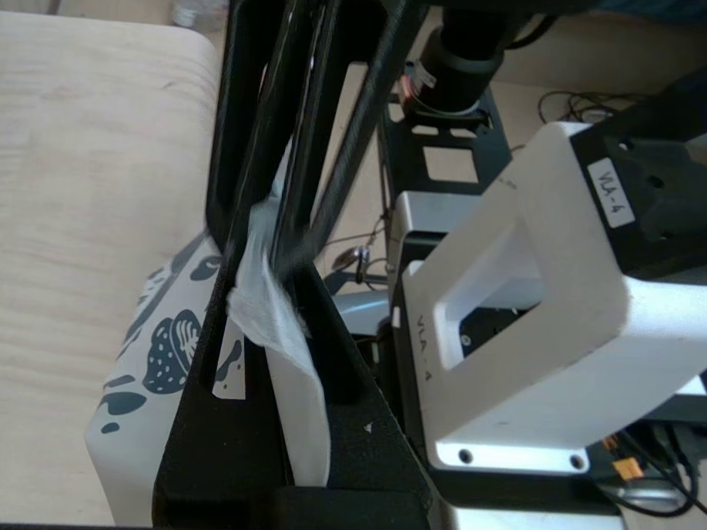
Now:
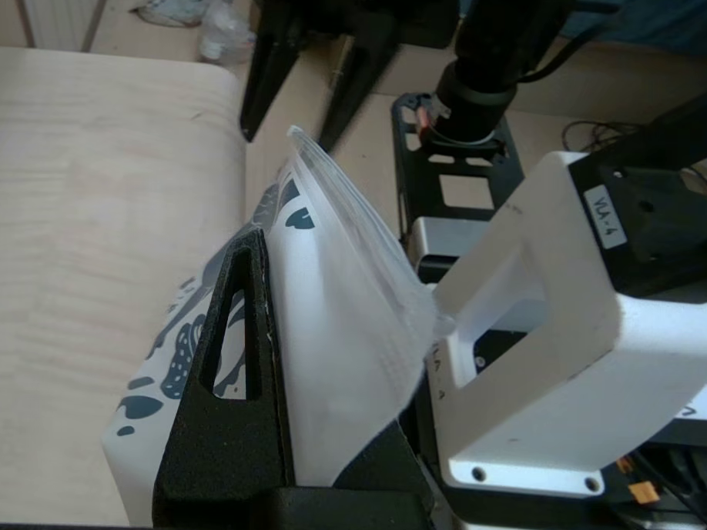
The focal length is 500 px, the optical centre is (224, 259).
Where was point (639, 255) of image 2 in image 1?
[648, 234]
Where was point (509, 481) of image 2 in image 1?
[496, 462]
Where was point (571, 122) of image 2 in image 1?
[546, 92]
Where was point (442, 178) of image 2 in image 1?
[426, 150]
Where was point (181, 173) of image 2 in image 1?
[152, 148]
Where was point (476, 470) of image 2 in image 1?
[463, 452]
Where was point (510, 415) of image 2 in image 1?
[502, 399]
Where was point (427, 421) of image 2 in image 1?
[412, 402]
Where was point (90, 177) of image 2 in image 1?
[51, 153]
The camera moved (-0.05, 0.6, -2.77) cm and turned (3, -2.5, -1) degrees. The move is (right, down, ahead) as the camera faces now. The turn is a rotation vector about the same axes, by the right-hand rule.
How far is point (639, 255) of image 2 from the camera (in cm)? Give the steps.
Same point in image 1: (648, 234)
Lens distortion: small
With the camera's turn undone = (648, 234) rotated by (-3, 2.5, 1) degrees = (687, 268)
Shift in x = 687 - 639 = 48 px
Pixels from centre = 687 - 224 = 463 px
Depth = (focal length × move right - pixels from centre × move ahead) / shift = (500 × (-0.05) - 463 × (-2.77)) / 48 = (-25 - (-1282.51)) / 48 = 1257.51 / 48 = 26.2 cm
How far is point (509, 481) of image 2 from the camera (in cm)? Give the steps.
Same point in image 1: (496, 462)
Lens distortion: small
With the camera's turn undone = (496, 462) rotated by (-3, 2.5, 1) degrees = (528, 504)
Shift in y = 504 - 481 = 23 px
Pixels from centre = 504 - 259 = 245 px
Depth = (focal length × move down - pixels from centre × move ahead) / shift = (500 × 0.6 - 245 × (-2.77)) / 23 = (300 - (-678.65)) / 23 = 978.65 / 23 = 42.5 cm
